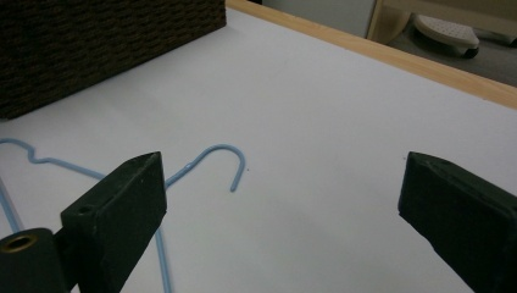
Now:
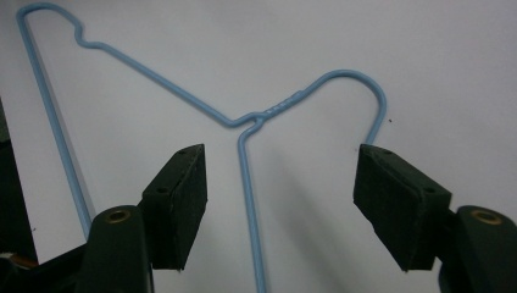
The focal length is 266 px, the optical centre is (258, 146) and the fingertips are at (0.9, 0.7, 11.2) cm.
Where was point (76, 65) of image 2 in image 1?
[28, 176]
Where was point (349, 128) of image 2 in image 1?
[223, 180]
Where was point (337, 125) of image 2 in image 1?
[214, 179]
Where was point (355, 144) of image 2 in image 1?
[227, 189]
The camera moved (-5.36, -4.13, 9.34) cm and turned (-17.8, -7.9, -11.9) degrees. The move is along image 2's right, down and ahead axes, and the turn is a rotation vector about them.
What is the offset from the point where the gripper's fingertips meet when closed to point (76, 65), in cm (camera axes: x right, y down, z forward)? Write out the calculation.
In image 1: (28, 176)
Lens distortion: small, but the shift is too small to rely on once the turn is undone
Depth by eye: about 19.6 cm
Right of the camera: about -13.6 cm
Down from the camera: about -6.0 cm
Offset = (right, down, depth) - fingertips = (-13.6, -6.0, 19.6) - (0.9, 0.7, 11.2) = (-14.5, -6.7, 8.4) cm
Between the fingers? no
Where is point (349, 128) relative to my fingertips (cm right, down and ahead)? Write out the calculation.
In image 1: (223, 180)
Lens distortion: small
Corrected for the turn = (223, 180) rotated by (17.8, 7.9, 11.9) degrees = (262, 93)
Shift in x = 262 - 349 = -87 px
Pixels from centre = 262 - 258 = 4 px
Depth = (focal length * move right - pixels from centre * move ahead) / shift = (266 * (-5.36) - 4 * 9.34) / (-87) = (-1425.76 - 37.36) / (-87) = -1463.12 / (-87) = 16.8 cm
Right of the camera = (x - centre x) * depth / focal length = (349 - 258) * 16.8 / 266 = 5.7 cm
Down from the camera = (y - centre y) * depth / focal length = (128 - 146) * 16.8 / 266 = -1.1 cm
Offset = (right, down, depth) - fingertips = (5.7, -1.1, 16.8) - (0.9, 0.7, 11.2) = (4.8, -1.8, 5.6) cm
Between the fingers? no
